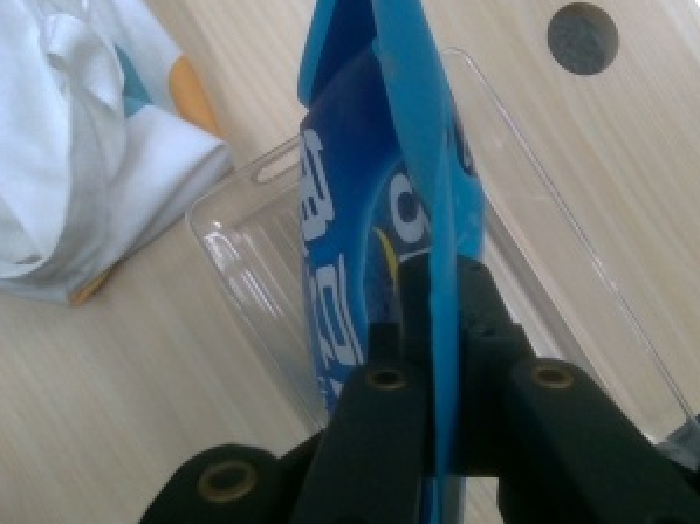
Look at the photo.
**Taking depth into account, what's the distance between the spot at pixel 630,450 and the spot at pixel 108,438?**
13 inches

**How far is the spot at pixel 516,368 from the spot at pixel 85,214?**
10 inches

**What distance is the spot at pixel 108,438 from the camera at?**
12 inches

